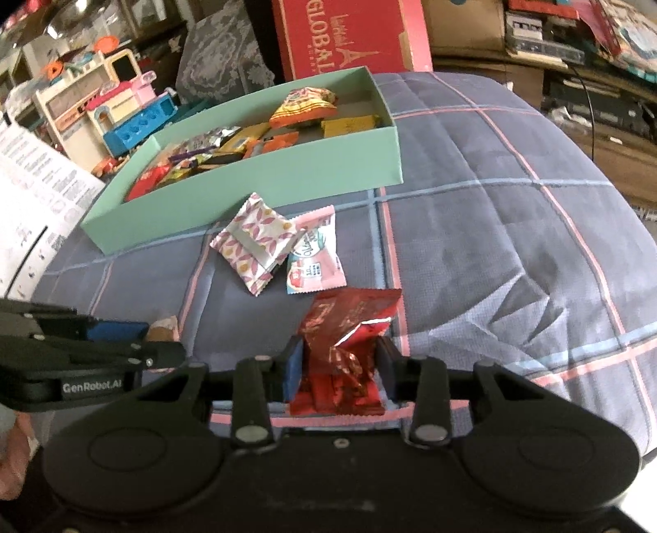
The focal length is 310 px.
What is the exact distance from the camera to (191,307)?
8.87 inches

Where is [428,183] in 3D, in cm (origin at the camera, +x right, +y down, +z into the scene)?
(7.8, -7.8, 25.7)

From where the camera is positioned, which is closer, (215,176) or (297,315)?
(297,315)

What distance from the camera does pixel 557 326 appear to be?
0.150m

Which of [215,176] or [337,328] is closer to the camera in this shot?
[337,328]

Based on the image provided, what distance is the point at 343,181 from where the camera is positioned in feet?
0.863

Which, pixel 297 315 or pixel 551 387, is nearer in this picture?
pixel 551 387

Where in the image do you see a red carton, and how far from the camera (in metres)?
(345, 37), 0.533 metres

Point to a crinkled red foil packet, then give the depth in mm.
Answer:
(350, 329), 136 mm

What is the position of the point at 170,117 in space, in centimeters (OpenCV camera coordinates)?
(-62.0, -55.6, 88.3)

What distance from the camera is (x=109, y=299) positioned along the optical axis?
259 millimetres

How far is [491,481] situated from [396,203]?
22.9cm

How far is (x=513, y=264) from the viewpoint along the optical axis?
0.606 ft

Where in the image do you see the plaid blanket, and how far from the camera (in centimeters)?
[514,230], 20.3 centimeters

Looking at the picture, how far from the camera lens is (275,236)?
0.767 feet

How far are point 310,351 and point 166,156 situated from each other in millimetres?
423

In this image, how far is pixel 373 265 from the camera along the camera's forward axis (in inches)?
8.37

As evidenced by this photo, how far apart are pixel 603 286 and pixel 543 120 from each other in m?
0.290

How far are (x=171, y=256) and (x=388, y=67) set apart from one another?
58.1cm

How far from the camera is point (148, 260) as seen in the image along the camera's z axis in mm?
279
